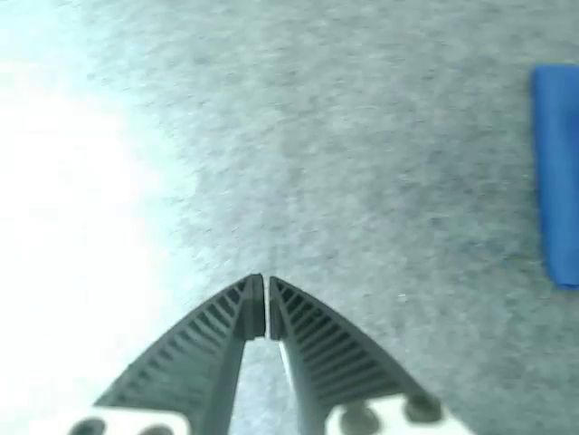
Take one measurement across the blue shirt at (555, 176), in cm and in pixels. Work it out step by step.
Physical span ≈ 14.4 cm
Edge pixels: (555, 64), (555, 284)
Span in the image = 284 − 64 = 220 px
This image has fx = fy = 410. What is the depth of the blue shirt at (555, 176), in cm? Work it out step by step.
Depth = focal length × physical span / span in the image = 410 × 14.4 / 220 = 26.8 cm
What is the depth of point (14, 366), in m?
0.33
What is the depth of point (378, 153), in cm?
29.8
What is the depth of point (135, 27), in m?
0.35
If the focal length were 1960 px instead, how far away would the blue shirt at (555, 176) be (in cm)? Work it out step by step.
Depth = focal length × physical span / span in the image = 1960 × 14.4 / 220 = 128.3 cm
